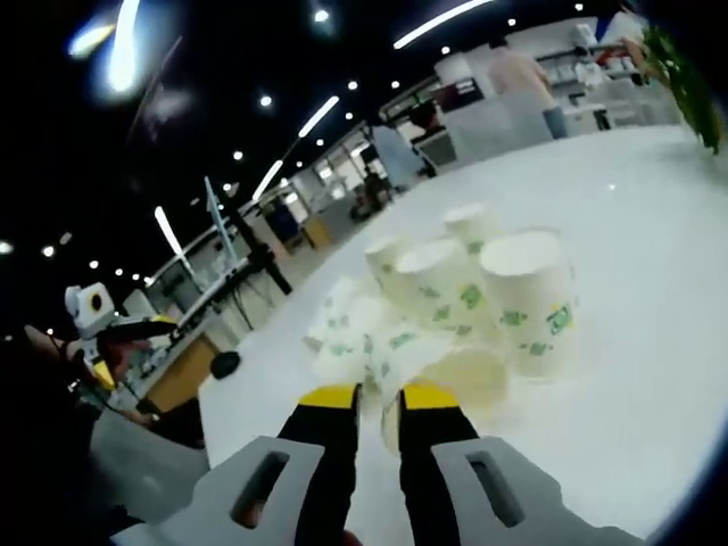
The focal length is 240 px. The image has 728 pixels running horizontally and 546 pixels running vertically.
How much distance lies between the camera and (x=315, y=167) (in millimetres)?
5176

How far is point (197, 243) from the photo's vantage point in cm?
483.2

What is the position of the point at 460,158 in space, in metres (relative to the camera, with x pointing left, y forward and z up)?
(-0.376, 0.949, 0.535)

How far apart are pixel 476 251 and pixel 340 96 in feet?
16.23

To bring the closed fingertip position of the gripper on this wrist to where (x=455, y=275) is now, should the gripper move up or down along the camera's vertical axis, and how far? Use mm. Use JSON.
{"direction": "up", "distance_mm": 56}

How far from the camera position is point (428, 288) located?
0.16m

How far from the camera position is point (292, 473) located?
0.151ft

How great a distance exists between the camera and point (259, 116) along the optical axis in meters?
2.95

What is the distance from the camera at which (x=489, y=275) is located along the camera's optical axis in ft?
0.38

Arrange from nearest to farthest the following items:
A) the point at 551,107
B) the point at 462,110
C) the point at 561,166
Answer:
the point at 561,166, the point at 462,110, the point at 551,107

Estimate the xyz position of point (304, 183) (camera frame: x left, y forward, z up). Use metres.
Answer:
(1.703, 5.207, 2.206)

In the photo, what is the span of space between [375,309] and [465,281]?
0.245ft

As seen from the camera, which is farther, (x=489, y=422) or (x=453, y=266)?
(x=453, y=266)

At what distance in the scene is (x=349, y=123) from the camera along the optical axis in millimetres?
4766

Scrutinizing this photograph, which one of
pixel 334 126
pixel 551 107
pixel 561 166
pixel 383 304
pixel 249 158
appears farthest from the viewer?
pixel 334 126

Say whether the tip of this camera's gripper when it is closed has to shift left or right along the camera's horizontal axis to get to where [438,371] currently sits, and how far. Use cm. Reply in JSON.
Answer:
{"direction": "right", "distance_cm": 1.9}

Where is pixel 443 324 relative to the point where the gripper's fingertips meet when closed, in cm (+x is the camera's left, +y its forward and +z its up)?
(-3.7, 4.3, 2.1)

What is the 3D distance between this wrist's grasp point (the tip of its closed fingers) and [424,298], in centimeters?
6.0

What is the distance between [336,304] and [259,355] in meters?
0.25

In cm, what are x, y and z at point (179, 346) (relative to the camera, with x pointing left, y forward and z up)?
(151.7, 133.6, -53.0)

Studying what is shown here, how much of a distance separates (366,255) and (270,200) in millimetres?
5834

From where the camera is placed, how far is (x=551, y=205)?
28.9 centimetres

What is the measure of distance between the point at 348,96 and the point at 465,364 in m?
5.28

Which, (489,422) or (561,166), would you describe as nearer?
(489,422)

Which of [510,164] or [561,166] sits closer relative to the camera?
[561,166]

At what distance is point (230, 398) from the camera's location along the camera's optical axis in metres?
0.31

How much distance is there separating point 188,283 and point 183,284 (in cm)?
13.1
